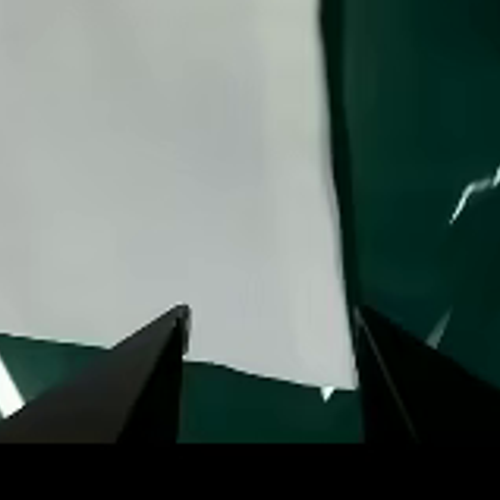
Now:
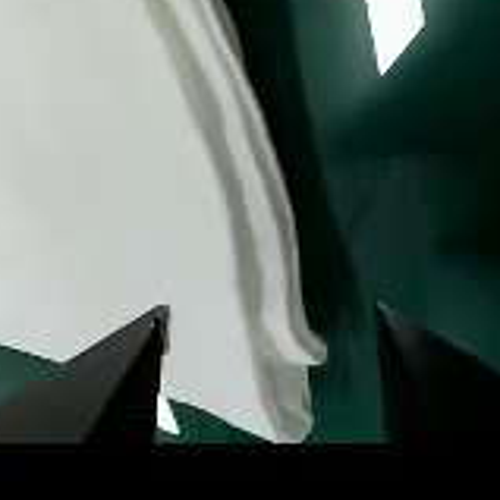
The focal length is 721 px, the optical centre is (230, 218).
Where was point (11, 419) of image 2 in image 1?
on the gripper
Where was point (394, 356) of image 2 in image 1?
on the gripper
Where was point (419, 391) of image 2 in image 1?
on the gripper
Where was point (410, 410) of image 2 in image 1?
on the gripper
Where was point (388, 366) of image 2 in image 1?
on the gripper
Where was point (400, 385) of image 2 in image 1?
on the gripper
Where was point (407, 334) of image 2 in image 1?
on the gripper
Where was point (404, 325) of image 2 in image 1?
on the gripper
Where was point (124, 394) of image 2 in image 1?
on the gripper
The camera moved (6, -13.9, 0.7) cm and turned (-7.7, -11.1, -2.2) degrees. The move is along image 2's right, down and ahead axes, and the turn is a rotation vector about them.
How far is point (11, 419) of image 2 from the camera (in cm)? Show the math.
Match in image 1: it moves with the camera, so can't triangulate
Depth ≈ 11.0 cm
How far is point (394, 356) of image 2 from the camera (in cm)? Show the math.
Match in image 1: it moves with the camera, so can't triangulate
Depth ≈ 14.7 cm
